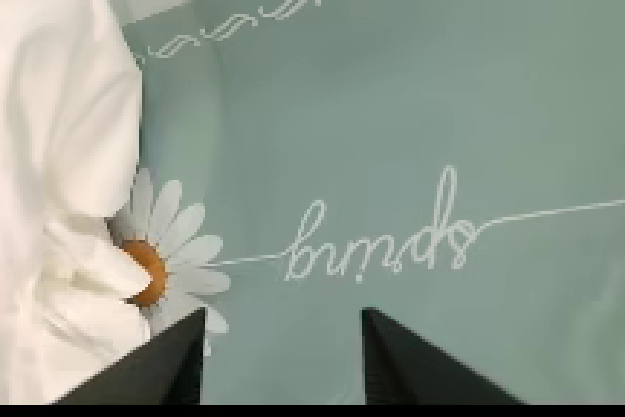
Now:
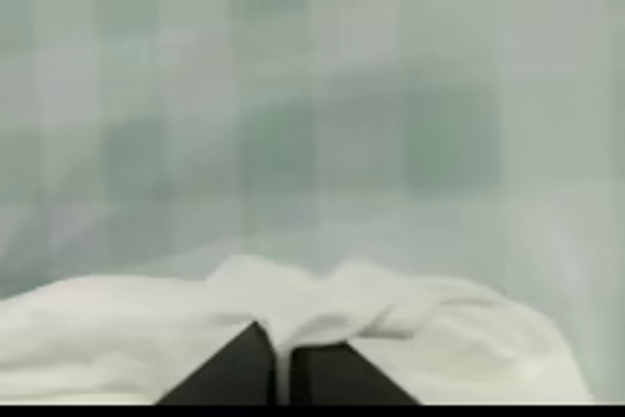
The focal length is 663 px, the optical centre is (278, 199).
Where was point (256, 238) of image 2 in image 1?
out of view
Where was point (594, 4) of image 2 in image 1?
out of view
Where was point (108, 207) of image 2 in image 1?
out of view
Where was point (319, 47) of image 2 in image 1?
out of view
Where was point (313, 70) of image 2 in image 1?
out of view
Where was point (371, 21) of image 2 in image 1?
out of view
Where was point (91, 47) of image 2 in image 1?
out of view
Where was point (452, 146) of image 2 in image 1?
out of view
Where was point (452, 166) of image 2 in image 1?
out of view
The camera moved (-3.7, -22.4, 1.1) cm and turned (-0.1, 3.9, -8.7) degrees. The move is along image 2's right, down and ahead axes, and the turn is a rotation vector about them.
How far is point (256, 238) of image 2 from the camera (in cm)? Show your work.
Match in image 1: out of view, so can't triangulate
Depth by eye ≈ 32.0 cm
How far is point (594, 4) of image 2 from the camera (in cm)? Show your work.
Match in image 1: out of view, so can't triangulate
Depth by eye ≈ 25.0 cm
